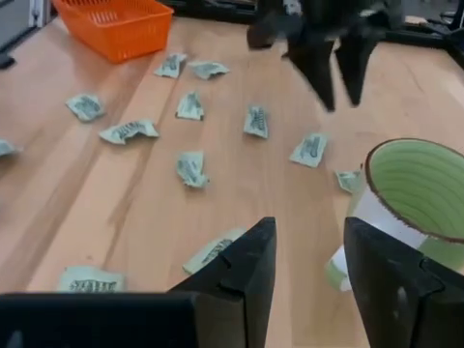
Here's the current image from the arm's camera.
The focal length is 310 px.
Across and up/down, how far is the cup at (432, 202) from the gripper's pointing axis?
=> right 10.3 centimetres, down 4.3 centimetres
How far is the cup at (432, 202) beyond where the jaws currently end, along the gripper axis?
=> 11.4 centimetres
